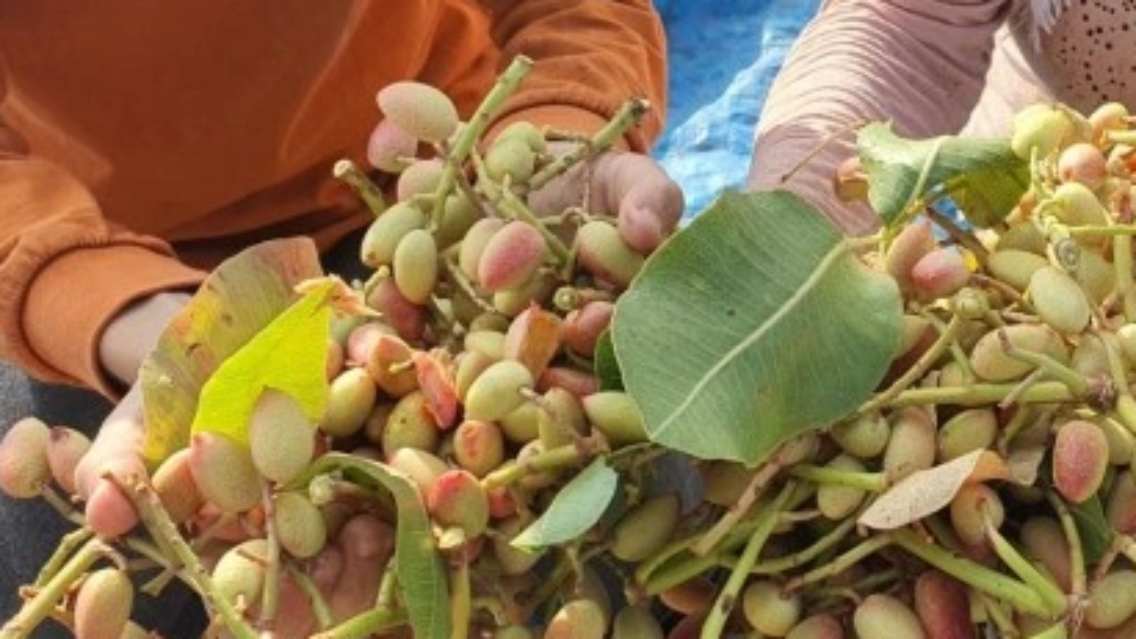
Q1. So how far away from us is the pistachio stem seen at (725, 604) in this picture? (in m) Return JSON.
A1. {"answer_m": 0.786}

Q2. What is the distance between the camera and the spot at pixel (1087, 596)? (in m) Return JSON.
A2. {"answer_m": 0.780}

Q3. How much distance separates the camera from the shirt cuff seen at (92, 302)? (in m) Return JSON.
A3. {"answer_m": 1.123}

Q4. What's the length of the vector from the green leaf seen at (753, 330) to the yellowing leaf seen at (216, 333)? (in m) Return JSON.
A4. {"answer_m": 0.157}

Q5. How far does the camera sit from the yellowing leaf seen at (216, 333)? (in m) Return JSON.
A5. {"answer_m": 0.821}

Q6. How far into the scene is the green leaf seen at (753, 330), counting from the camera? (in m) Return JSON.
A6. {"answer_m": 0.796}

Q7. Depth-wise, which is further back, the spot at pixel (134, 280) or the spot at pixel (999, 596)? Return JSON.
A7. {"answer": "spot at pixel (134, 280)"}

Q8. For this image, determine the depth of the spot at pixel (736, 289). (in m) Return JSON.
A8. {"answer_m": 0.807}

